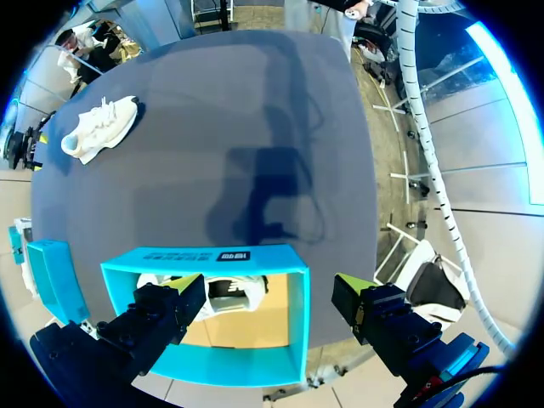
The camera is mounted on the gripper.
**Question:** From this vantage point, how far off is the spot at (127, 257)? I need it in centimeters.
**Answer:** 26.5 cm

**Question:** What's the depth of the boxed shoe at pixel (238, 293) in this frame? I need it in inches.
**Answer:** 12.7 in

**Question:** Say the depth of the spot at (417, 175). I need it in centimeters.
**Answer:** 109.9 cm

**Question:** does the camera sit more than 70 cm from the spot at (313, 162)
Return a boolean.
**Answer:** False

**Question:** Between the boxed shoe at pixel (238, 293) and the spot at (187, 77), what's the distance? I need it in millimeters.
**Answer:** 536 mm

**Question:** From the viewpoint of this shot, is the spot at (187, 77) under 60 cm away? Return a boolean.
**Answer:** True

